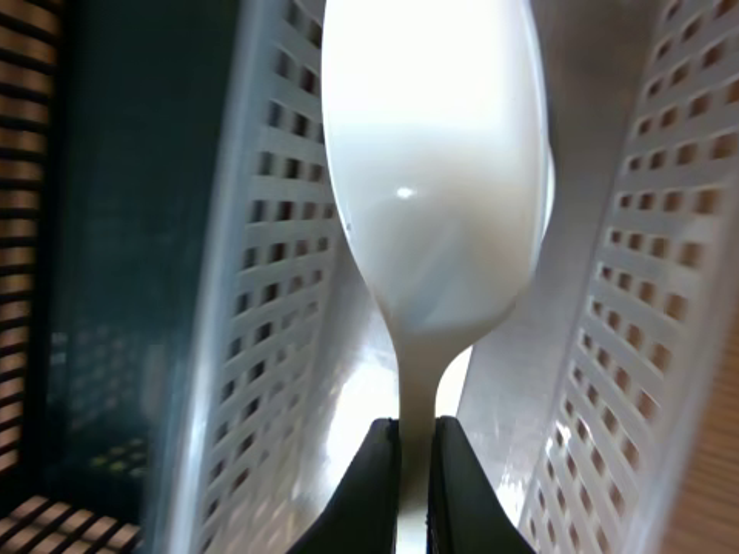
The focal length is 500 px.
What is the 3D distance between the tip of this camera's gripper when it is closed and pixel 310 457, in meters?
0.148

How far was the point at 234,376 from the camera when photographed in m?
0.155

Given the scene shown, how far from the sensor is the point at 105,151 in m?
0.231

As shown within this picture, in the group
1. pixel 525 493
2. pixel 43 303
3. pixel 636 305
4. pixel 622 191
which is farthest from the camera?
pixel 43 303

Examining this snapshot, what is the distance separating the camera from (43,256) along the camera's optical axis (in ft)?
0.763

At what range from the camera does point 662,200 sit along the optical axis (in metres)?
0.141

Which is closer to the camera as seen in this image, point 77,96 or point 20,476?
point 77,96

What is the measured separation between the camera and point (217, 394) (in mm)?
147

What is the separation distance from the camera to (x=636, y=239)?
15.6cm

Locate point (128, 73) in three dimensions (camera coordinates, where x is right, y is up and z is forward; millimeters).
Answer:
(-103, 88, 223)

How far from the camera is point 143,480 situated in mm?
252

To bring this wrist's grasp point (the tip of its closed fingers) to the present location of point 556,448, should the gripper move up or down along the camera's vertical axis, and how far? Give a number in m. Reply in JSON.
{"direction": "down", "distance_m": 0.034}

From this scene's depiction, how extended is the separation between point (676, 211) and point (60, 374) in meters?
0.269

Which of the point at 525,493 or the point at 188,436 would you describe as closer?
the point at 188,436

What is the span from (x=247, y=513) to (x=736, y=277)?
0.689 feet

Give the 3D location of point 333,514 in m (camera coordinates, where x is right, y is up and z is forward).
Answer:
(-0.004, -0.030, 0.065)

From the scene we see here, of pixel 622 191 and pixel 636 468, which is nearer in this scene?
pixel 636 468

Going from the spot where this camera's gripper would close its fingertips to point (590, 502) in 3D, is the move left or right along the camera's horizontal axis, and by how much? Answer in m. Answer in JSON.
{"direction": "right", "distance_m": 0.060}

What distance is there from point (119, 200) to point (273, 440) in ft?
0.418

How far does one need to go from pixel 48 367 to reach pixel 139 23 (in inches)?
6.39

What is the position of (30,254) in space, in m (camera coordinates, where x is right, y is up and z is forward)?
(-0.145, 0.010, 0.226)

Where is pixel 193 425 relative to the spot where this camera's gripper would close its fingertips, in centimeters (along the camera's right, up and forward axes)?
(-5.7, -0.7, 5.0)

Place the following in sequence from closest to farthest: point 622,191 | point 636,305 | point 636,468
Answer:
point 636,468 < point 636,305 < point 622,191

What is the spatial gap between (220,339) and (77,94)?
0.501 feet

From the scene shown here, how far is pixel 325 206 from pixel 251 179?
62 millimetres

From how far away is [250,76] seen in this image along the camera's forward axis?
128mm

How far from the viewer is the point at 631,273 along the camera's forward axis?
154mm
